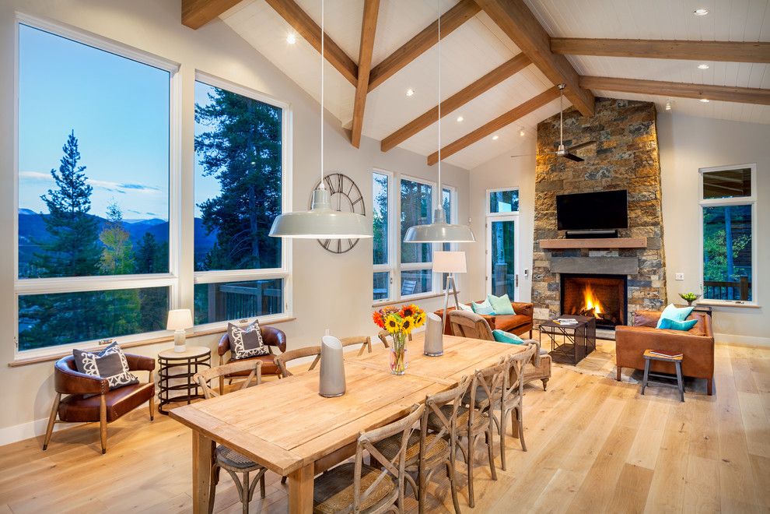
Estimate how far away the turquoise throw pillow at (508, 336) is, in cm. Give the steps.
Edge pixels: (492, 334), (523, 340)
Real span ≈ 33.1 cm
Span in the image = √((523 − 492)² + (340 − 334)²) = 32 px
Focal length ≈ 420 px
Distance from the camera = focal length × real span ÷ span in the image = 420 × 33.1 ÷ 32 = 434.4 cm
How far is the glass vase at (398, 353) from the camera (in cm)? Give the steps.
Edge pixels: (400, 332), (398, 375)
Real span ≈ 26.8 cm
Span in the image = √((400 − 398)² + (375 − 332)²) = 43 px
Distance from the camera = focal length × real span ÷ span in the image = 420 × 26.8 ÷ 43 = 261.8 cm
